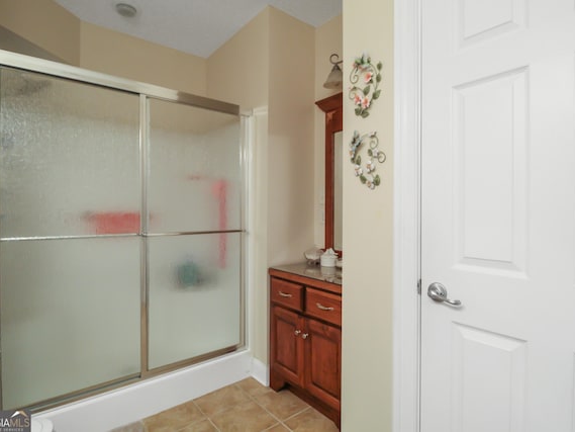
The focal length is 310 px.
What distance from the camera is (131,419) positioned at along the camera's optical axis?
5.92ft

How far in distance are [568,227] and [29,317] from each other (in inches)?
90.7

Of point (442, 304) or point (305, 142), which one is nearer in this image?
point (442, 304)

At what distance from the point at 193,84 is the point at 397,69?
2278mm

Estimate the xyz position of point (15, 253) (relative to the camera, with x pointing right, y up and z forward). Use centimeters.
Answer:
(-136, -19, 154)

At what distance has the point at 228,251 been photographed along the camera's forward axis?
230 centimetres

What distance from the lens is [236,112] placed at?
2306 millimetres

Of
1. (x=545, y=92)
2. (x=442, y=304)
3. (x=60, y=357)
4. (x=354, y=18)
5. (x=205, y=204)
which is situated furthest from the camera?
(x=205, y=204)

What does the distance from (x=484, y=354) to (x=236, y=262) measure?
1682 millimetres

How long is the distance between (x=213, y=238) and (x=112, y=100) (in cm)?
106

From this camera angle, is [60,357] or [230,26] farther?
[230,26]

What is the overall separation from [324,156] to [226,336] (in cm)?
155

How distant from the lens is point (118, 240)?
1839 millimetres

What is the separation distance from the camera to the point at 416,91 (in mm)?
1172

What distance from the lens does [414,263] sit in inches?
46.2

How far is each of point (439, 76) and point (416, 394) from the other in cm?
120

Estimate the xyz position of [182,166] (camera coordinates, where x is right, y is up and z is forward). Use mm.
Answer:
(-707, 333, 2065)

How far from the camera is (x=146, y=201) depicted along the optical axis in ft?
6.30

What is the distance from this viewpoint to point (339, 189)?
2268 mm

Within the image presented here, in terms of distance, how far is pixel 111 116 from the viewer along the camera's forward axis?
5.89 ft

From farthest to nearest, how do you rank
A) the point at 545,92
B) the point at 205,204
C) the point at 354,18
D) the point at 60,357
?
1. the point at 205,204
2. the point at 60,357
3. the point at 354,18
4. the point at 545,92

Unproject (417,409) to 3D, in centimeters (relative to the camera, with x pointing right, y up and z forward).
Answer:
(51, -75, 118)

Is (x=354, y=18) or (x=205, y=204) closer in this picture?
(x=354, y=18)
